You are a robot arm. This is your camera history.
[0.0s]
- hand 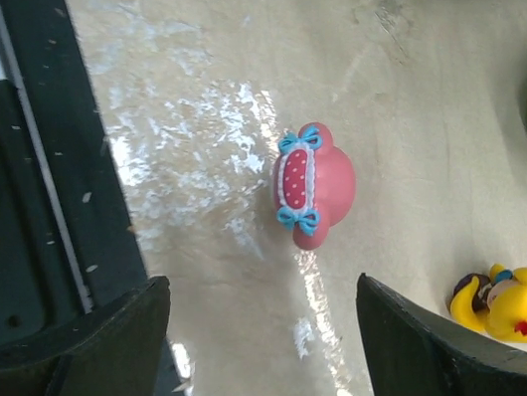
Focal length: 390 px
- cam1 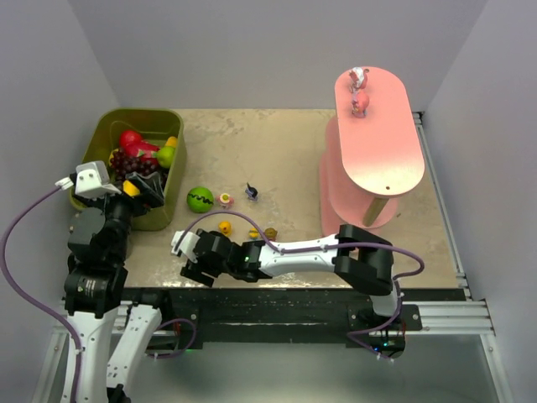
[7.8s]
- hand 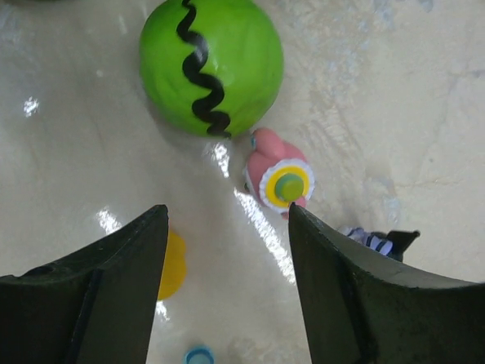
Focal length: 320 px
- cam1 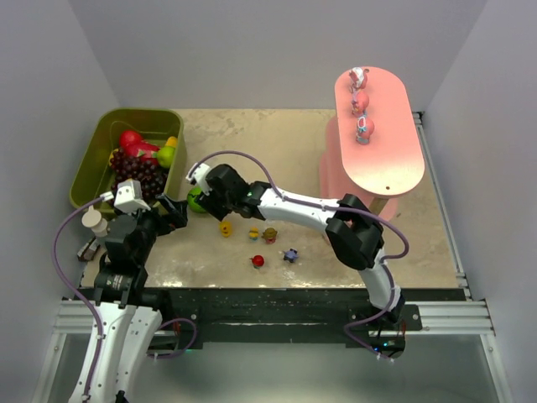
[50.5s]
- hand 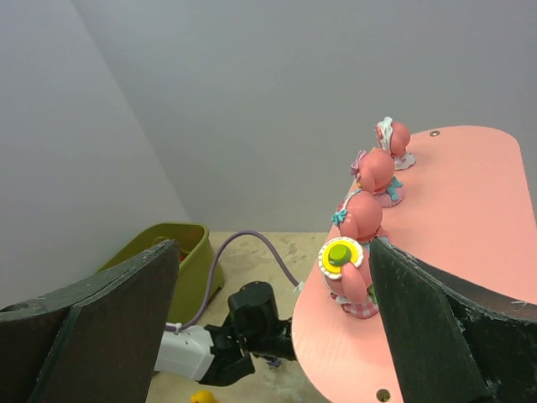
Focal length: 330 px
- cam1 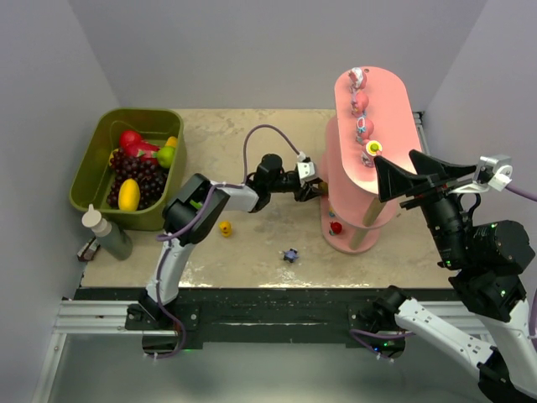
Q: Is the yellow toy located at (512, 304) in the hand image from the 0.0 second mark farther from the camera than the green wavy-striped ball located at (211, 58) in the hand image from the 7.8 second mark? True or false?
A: True.
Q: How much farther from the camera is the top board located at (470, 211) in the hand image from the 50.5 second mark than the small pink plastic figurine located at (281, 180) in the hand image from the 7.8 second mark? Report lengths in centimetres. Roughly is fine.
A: 12 centimetres.
